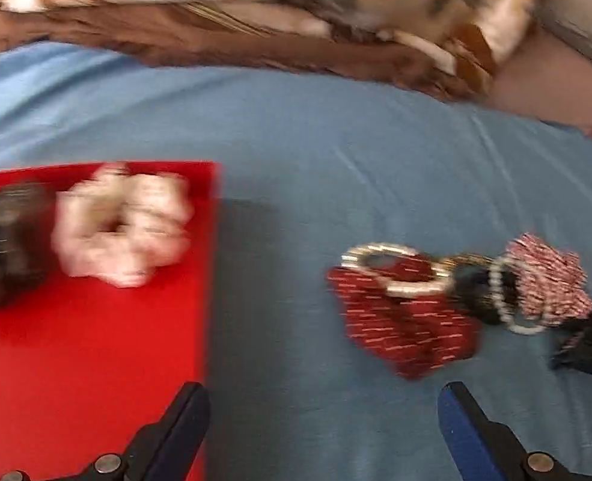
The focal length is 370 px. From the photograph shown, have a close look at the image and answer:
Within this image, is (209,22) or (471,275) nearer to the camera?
(471,275)

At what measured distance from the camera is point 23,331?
18.5 cm

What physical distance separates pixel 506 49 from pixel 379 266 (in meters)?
0.369

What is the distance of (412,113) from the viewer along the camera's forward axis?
1.313ft

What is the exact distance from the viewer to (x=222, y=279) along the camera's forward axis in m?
0.234

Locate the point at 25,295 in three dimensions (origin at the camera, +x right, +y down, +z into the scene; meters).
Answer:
(-0.185, 0.030, 0.200)

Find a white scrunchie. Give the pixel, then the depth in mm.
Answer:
(121, 229), 217 mm

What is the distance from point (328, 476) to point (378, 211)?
7.82 inches

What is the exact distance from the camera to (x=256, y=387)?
0.632 feet

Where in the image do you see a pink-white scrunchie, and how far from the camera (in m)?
[548, 271], 0.246 m

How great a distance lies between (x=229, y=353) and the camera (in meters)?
0.203

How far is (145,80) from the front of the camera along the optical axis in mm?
378

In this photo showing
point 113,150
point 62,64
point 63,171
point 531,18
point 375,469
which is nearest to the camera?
point 375,469

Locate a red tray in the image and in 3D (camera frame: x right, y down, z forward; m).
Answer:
(46, 367), at (-0.151, 0.069, 0.174)

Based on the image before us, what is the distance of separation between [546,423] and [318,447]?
164 millimetres

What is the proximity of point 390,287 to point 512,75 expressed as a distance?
44.8 centimetres

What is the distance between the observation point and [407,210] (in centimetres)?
29.5

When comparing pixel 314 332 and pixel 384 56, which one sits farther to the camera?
pixel 384 56

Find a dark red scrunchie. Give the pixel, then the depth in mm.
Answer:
[407,325], 193 mm

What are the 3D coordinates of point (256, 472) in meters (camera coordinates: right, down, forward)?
(-0.023, 0.117, 0.162)

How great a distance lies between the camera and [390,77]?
0.443m
